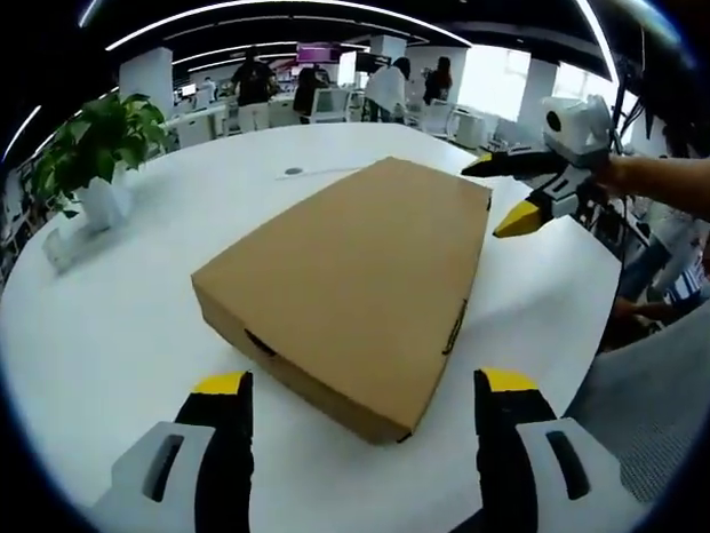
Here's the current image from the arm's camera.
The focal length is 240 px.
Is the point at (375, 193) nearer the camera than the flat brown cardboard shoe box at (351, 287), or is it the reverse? the flat brown cardboard shoe box at (351, 287)
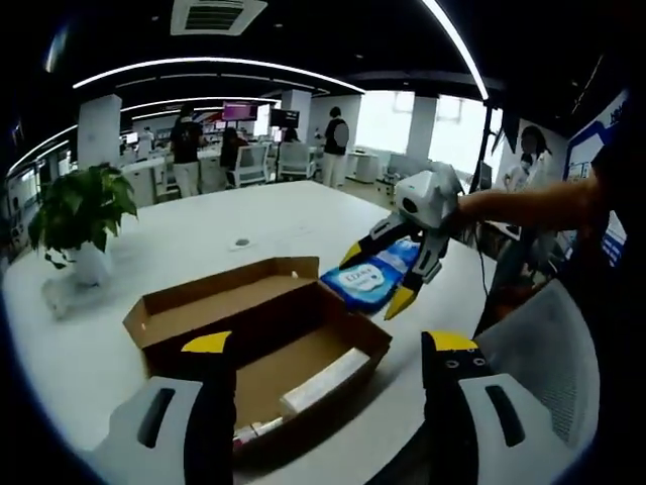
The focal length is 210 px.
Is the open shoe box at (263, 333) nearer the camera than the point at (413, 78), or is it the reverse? the open shoe box at (263, 333)
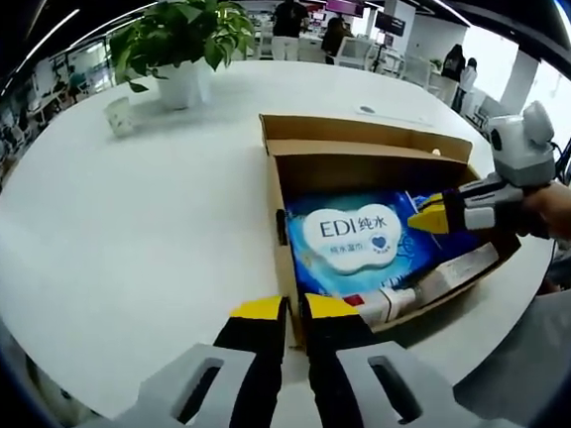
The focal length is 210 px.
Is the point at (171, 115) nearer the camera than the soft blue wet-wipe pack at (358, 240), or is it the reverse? the soft blue wet-wipe pack at (358, 240)
